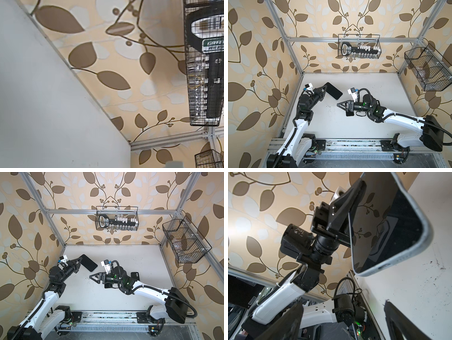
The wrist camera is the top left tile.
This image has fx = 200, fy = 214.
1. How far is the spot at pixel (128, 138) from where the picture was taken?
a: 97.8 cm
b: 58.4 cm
a
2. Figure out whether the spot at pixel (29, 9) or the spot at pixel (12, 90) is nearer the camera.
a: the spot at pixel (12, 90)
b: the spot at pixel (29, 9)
a
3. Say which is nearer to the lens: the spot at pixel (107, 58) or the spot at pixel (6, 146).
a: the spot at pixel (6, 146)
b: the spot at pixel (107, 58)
a
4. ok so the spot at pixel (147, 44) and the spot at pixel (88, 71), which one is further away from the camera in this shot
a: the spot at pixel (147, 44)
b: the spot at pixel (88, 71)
b
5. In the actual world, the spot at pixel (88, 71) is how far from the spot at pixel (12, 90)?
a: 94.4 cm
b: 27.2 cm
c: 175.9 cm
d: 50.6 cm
b
